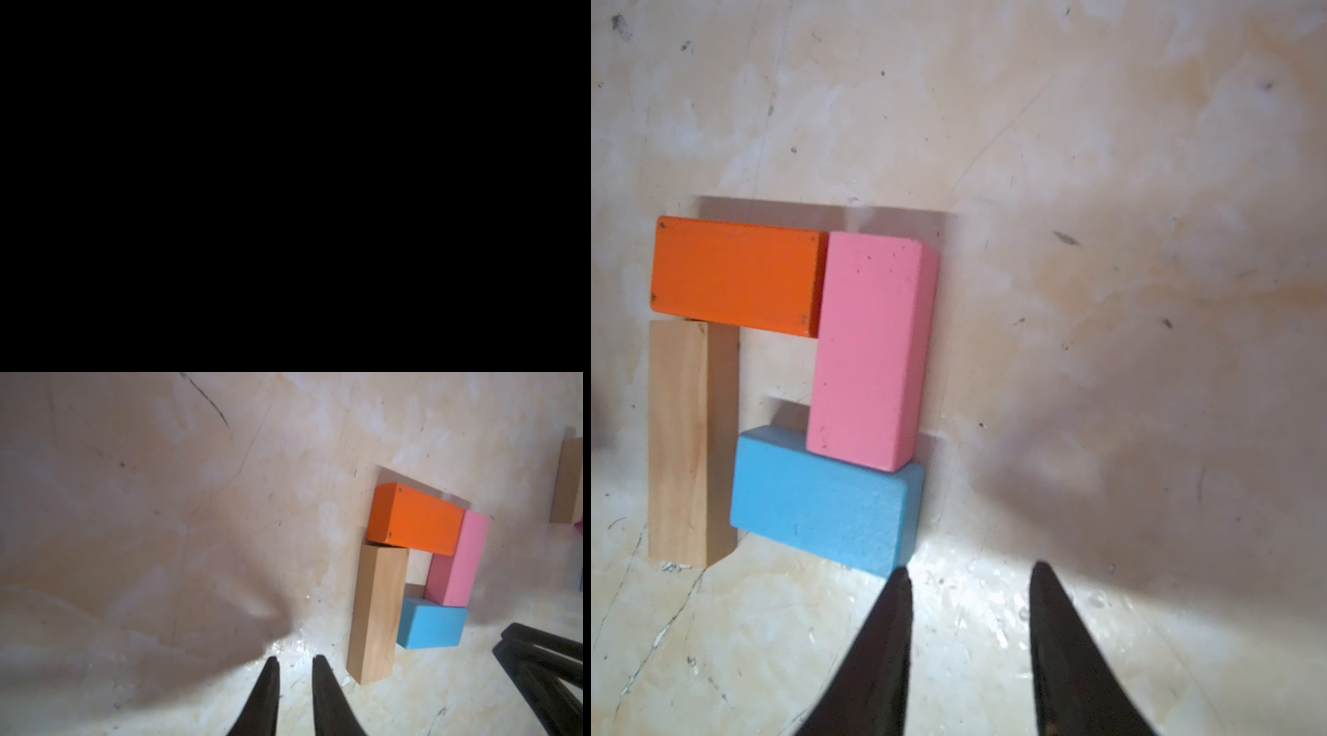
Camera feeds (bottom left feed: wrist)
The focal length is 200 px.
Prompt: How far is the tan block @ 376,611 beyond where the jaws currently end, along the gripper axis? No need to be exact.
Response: ~1 inch.

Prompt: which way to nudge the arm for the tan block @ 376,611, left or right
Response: Right.

